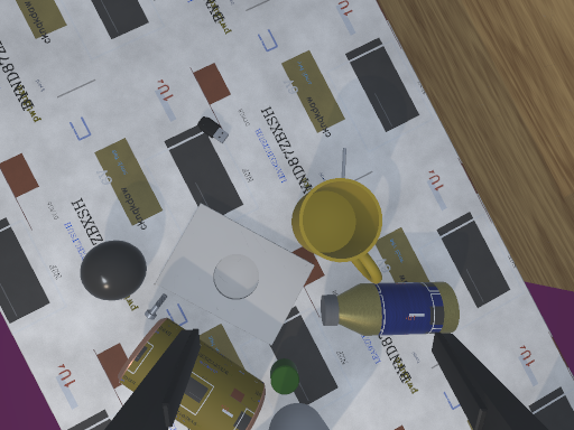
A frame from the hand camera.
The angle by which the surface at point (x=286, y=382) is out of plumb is 90 deg.
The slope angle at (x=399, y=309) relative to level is 11 deg.
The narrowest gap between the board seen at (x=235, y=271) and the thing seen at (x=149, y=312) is 0.6 centimeters.
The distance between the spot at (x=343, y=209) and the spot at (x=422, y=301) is 11.9 centimeters.
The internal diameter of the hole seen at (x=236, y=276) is 4.7 centimeters.
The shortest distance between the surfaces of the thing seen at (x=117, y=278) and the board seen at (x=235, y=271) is 1.3 centimeters.
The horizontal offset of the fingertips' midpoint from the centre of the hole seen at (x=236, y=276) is 4.9 centimeters.
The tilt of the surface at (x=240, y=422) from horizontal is 13 deg.
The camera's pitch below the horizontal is 85 deg.
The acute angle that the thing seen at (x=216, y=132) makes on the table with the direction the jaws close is 35 deg.
